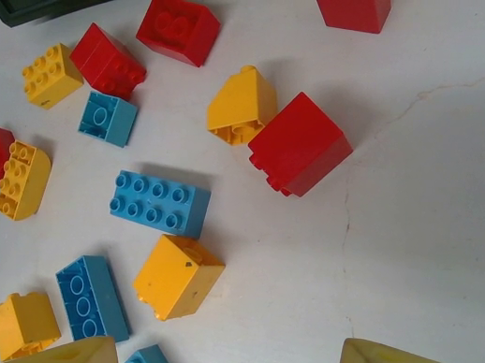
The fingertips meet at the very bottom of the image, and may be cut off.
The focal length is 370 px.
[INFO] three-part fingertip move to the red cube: 3.5 cm to the right / 2.7 cm up / 11.0 cm forward
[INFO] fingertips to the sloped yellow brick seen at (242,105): 0.8 cm to the right / 4.1 cm up / 13.6 cm forward
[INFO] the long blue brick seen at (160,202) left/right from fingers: 4.3 cm to the left
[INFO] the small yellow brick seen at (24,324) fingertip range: 23.4 cm
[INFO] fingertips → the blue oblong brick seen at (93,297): 18.5 cm
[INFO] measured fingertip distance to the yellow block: 11.4 cm
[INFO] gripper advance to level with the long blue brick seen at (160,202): 14.5 cm
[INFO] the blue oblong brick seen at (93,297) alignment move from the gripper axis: 9.3 cm to the left / 8.7 cm down
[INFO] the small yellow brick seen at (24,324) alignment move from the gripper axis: 15.0 cm to the left / 11.5 cm down
